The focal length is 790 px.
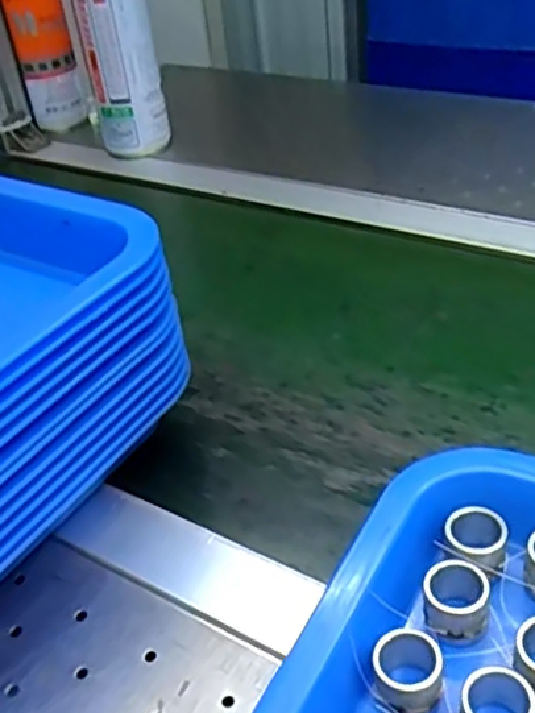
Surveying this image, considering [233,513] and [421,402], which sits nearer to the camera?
[233,513]

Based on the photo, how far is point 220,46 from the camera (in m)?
1.826

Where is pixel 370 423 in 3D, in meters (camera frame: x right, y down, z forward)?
(0.056, 0.037, 0.427)

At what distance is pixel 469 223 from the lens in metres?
0.582

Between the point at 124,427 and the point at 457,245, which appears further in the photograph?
the point at 457,245

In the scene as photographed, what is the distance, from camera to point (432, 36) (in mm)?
1753

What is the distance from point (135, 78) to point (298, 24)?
134.2 cm

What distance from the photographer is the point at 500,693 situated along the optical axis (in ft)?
0.921

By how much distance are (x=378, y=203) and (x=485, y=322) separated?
16.6 centimetres

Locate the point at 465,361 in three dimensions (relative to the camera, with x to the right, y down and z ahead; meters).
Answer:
(0.115, 0.003, 0.457)

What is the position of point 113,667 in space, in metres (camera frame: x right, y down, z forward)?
(-0.062, 0.127, 0.319)

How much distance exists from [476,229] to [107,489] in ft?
1.091

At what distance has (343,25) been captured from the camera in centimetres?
189.5

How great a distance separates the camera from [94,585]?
35.3cm

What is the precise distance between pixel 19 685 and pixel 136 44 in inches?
21.46

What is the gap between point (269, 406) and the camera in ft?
1.465

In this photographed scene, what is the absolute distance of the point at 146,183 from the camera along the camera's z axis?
745 millimetres

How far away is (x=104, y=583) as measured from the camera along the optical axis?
353mm

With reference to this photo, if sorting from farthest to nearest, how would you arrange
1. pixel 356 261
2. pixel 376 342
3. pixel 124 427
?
pixel 356 261
pixel 376 342
pixel 124 427

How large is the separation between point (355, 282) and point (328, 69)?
5.056 ft

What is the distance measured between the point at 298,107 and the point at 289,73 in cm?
9.0

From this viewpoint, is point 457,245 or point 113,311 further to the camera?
point 457,245

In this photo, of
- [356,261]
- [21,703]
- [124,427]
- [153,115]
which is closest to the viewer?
[21,703]
